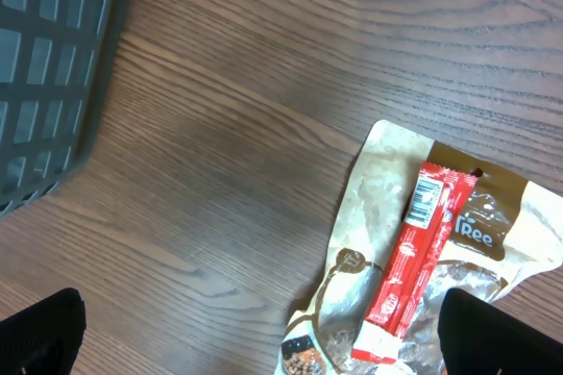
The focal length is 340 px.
Given the gripper's current pointing direction, how far ahead of the fingertips is the barcode?
A: 58 cm
B: 35 cm
C: 13 cm
D: 21 cm
C
What distance separates the snack pouch near <510, 234> from the camera?
A: 23 cm
B: 35 cm
C: 10 cm
D: 15 cm
A
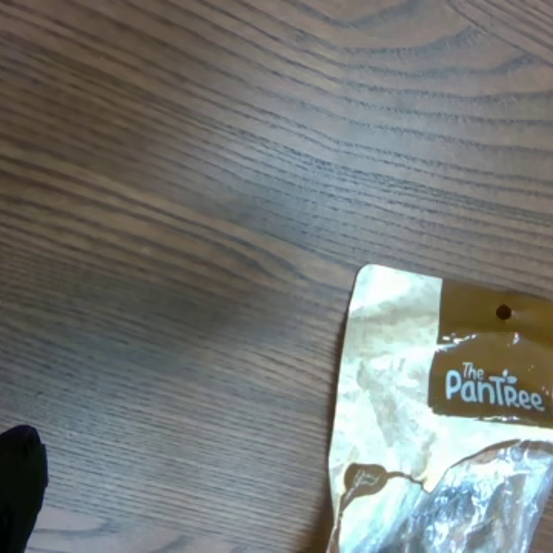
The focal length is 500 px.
Given the gripper's current pointing direction, how far ahead of the fingertips is the snack pouch?
A: 14 cm
B: 4 cm
C: 7 cm
A
